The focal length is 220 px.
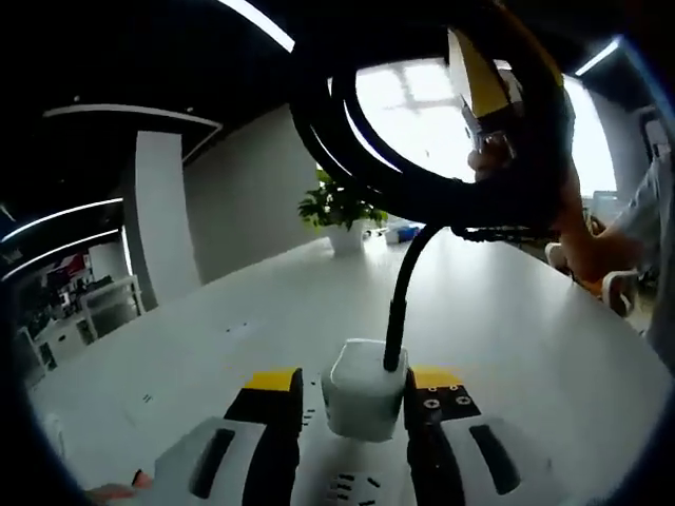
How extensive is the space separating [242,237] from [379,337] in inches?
100.78

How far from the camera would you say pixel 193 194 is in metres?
2.437

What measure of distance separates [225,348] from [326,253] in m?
0.769

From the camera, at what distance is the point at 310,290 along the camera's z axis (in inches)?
20.24

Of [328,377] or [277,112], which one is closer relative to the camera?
[328,377]

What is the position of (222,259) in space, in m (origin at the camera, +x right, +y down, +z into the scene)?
(-1.609, -0.069, 2.550)

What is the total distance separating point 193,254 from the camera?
2101 millimetres

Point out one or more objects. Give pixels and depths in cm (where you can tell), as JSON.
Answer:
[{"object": "white charger", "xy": [365, 388], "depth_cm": 8.0}, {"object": "power strip", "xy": [348, 490]}, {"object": "desk", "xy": [527, 316], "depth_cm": 21.4}]

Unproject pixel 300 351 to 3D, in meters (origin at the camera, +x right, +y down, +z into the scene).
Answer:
(-0.059, 0.108, 0.261)

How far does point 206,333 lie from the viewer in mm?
344

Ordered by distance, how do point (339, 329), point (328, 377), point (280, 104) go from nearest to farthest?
point (328, 377) < point (339, 329) < point (280, 104)

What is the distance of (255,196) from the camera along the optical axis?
2305 millimetres

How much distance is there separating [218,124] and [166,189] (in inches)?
41.63

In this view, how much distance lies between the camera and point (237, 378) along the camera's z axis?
213 millimetres

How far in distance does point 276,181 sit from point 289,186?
167 mm

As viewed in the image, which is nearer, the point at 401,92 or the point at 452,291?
the point at 452,291

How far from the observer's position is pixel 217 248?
8.285ft

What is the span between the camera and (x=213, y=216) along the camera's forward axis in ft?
8.032
